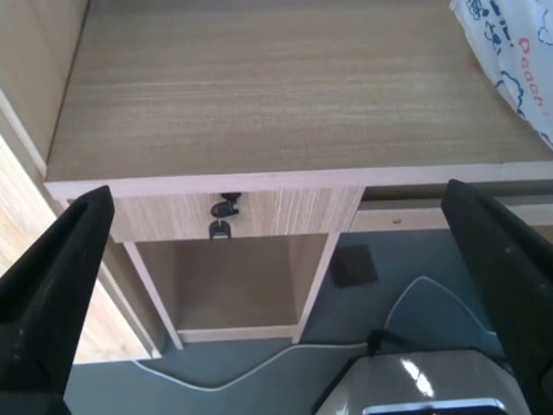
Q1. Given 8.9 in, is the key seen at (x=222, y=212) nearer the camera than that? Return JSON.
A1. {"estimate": false}

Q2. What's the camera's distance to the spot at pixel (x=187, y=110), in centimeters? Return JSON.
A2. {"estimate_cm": 44.2}

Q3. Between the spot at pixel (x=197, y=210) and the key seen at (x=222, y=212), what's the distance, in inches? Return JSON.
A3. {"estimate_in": 1.5}

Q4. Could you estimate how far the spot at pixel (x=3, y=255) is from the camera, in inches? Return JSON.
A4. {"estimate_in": 19.1}

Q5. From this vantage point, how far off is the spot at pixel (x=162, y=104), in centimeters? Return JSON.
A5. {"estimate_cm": 44.4}

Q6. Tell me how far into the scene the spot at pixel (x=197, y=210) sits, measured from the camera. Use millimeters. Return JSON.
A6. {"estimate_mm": 460}

